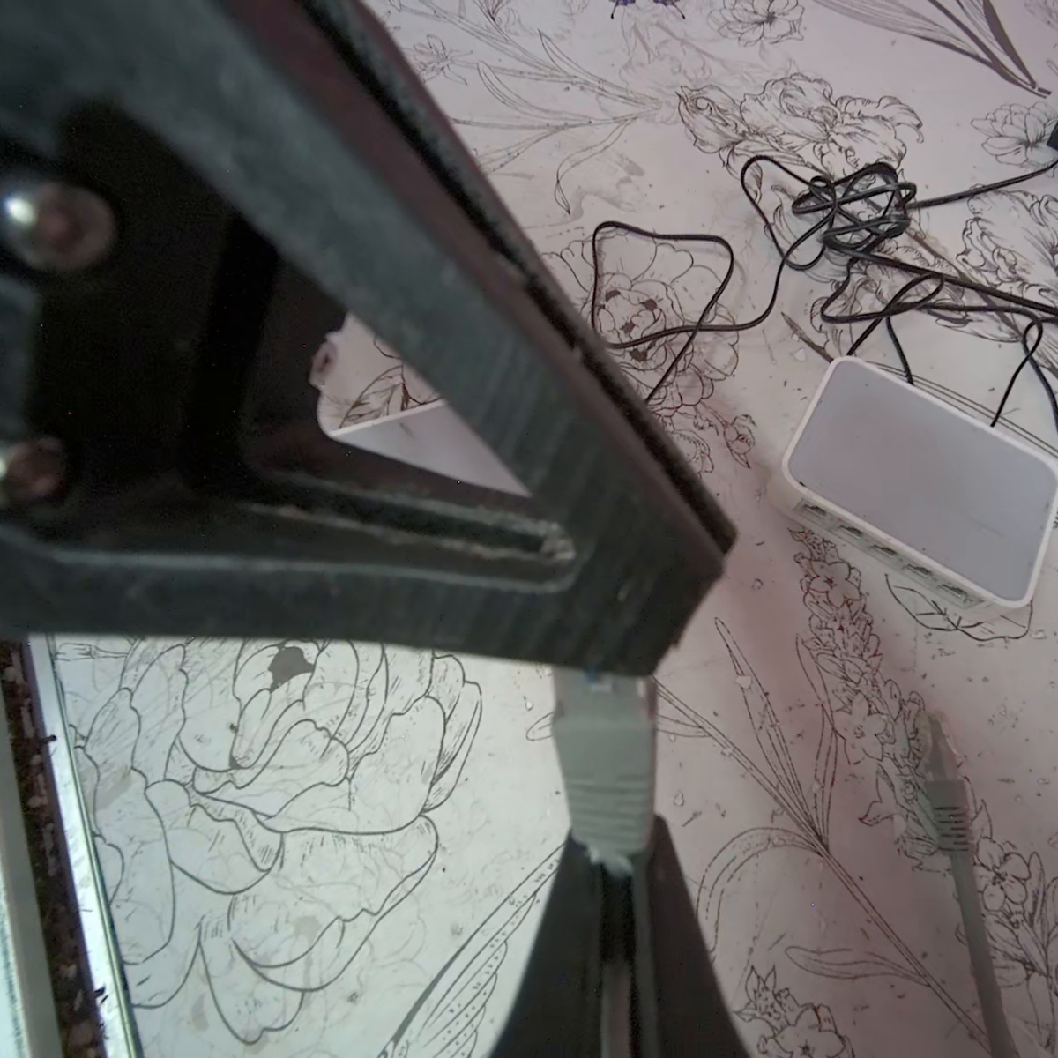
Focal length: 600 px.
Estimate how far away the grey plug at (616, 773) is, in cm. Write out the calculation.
True size ≈ 1.3 cm
Edges: (561, 773), (654, 773)
Apparent size = 654 - 561 = 93 px
Depth = focal length · true size / apparent size = 600 · 1.3 / 93 = 8.4 cm
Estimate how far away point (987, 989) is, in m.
0.195
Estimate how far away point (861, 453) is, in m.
0.241
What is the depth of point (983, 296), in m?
0.305
